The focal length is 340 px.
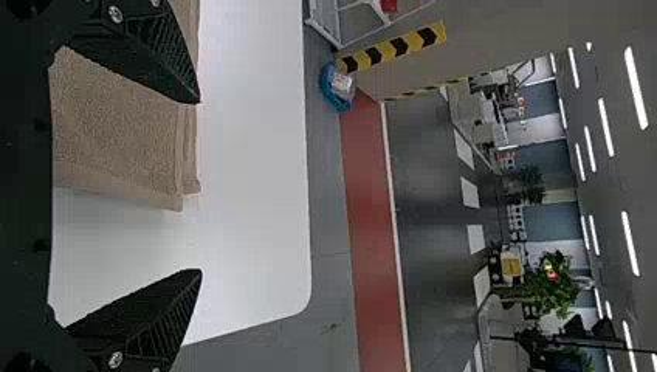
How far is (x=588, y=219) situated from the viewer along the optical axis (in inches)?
428.36

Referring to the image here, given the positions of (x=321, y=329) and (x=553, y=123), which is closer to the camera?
(x=321, y=329)

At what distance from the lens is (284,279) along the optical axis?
0.463 metres

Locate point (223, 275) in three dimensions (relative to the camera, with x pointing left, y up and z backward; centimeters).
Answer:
(12.4, -10.3, -38.0)

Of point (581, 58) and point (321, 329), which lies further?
point (581, 58)

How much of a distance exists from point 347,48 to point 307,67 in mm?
449

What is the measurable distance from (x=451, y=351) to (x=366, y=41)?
3.739m

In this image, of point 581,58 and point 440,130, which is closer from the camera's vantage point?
point 440,130

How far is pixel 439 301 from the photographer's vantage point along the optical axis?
12.984ft

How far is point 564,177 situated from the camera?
12436mm

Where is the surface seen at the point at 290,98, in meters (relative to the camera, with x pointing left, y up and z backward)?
(0.069, 0.139, -0.542)

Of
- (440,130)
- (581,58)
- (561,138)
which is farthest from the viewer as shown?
(561,138)

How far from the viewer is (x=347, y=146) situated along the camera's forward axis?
246.9cm

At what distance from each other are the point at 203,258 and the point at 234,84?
0.737ft

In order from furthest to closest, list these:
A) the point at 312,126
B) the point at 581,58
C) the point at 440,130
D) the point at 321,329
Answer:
the point at 581,58
the point at 440,130
the point at 312,126
the point at 321,329

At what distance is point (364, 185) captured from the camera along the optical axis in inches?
104.06

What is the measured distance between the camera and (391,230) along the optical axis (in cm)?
298.5

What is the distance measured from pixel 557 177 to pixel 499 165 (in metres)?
2.054

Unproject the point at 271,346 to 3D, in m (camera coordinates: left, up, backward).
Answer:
(0.279, -0.733, -1.517)

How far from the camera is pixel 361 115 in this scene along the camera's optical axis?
2780 millimetres

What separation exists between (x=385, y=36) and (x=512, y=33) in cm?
80.6

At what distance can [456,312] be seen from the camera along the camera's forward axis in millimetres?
4621

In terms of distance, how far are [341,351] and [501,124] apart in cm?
862.3
